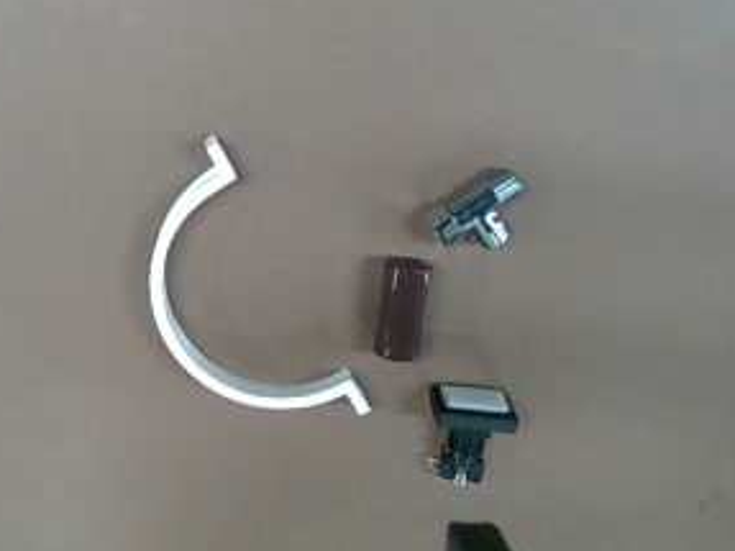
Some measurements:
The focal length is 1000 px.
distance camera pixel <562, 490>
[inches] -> about 27.6 in
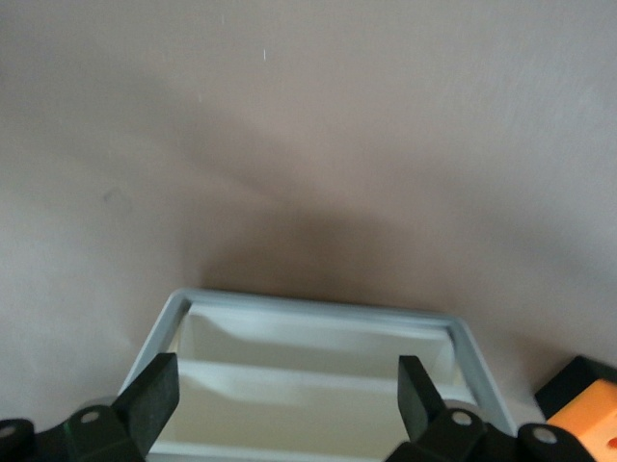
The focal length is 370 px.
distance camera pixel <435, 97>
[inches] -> about 10.6 in
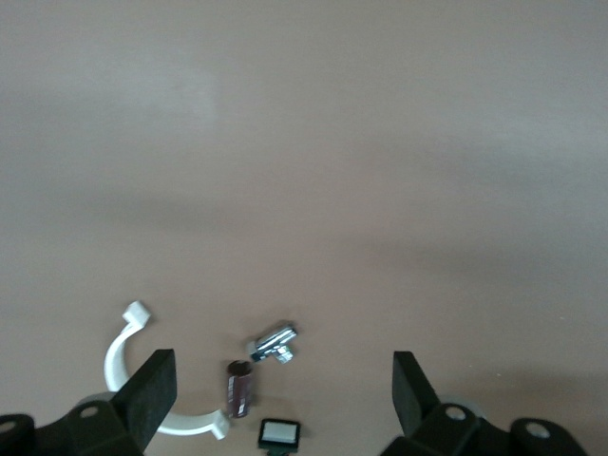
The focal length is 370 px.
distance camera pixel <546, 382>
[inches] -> about 17.0 in
